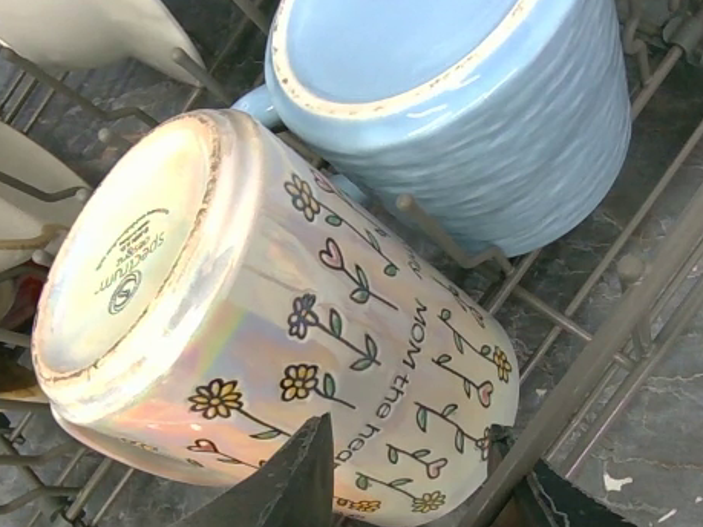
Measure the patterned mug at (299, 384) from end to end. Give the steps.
True span ≈ 13.7 cm
Opposite edges: (82, 211), (452, 507)
Apparent span = √((452 − 82)² + (507 − 211)²) = 474 px
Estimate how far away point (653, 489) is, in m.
0.258
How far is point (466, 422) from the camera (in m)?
0.204
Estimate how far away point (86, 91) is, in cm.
41.2
